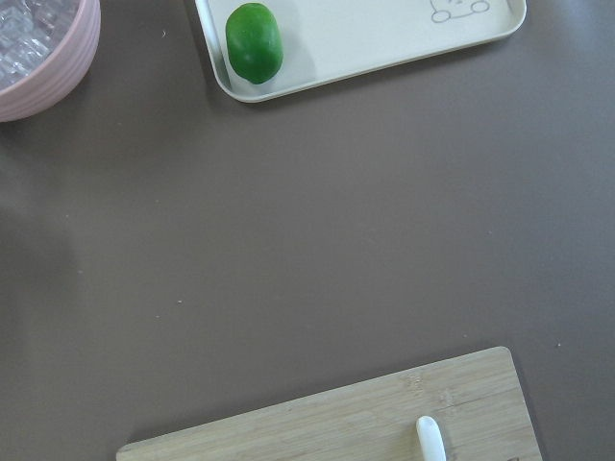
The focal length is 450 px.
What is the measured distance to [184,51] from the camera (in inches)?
16.74

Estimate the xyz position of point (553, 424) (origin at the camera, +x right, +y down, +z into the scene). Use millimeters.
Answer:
(204, 159, 371)

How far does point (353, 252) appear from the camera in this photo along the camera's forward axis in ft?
1.30

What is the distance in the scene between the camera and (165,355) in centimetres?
37.6

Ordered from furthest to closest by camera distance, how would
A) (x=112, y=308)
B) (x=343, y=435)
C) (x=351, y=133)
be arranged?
(x=351, y=133)
(x=112, y=308)
(x=343, y=435)

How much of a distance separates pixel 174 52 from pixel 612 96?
1.381ft

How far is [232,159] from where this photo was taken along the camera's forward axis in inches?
16.05

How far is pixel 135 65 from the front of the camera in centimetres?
42.2

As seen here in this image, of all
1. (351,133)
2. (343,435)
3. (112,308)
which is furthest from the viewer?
(351,133)

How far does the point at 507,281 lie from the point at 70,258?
383 mm

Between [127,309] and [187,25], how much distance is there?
0.27 meters

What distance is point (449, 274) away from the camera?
15.50 inches

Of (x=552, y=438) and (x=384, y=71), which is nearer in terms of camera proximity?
(x=552, y=438)

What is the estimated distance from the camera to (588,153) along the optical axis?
0.42m

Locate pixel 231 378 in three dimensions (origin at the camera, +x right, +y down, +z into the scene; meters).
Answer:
(-0.064, 0.122, 0.374)

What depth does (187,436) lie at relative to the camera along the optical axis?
1.173 feet

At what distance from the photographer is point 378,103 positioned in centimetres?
42.0

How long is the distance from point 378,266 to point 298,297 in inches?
2.96

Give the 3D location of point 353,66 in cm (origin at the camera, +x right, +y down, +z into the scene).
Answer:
(4.2, -15.7, 42.0)

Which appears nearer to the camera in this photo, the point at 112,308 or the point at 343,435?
the point at 343,435

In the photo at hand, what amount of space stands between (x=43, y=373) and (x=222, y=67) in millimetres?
308

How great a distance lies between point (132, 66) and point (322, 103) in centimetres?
18.3
